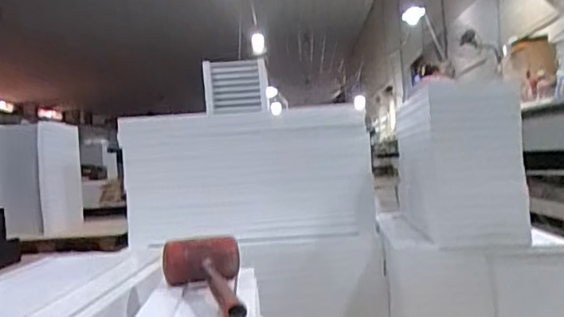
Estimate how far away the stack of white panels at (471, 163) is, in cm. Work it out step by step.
Endpoints: (463, 82), (463, 246)
Real span ≈ 30.6 cm
Apparent span = 246 - 82 = 164 px
Focal length ≈ 590 px
Distance = focal length · real span / apparent span = 590 · 30.6 / 164 = 110.1 cm
